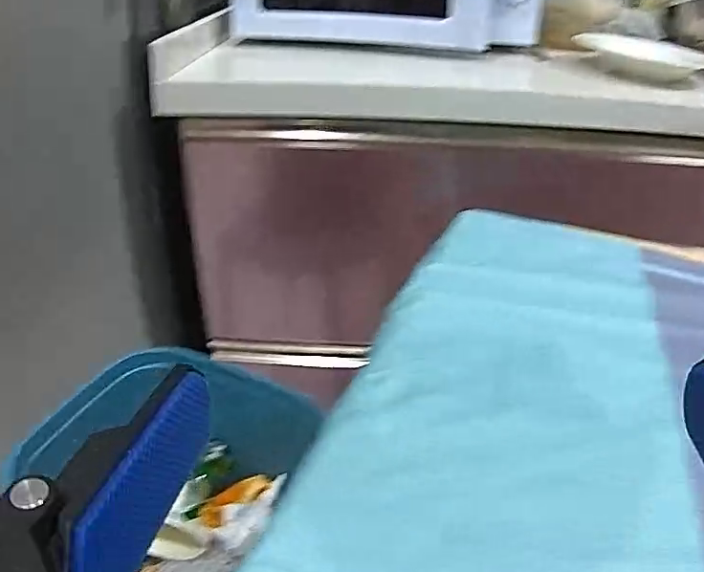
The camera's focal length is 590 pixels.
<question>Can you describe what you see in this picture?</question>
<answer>I see a kitchen with a white countertop above reddish-brown drawers, a light blue fabric-like surface in front of them, and a bin holding rubbish beside my gripper.</answer>
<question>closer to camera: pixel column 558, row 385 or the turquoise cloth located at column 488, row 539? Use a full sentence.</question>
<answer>When pixel column 558, row 385 and the turquoise cloth located at column 488, row 539 are compared by distance to the camera, the closer is the turquoise cloth located at column 488, row 539.</answer>
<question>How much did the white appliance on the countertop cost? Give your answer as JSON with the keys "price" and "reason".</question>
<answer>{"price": null, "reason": "I can't tell what the appliance cost from the photo."}</answer>
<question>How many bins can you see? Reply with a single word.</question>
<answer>One</answer>
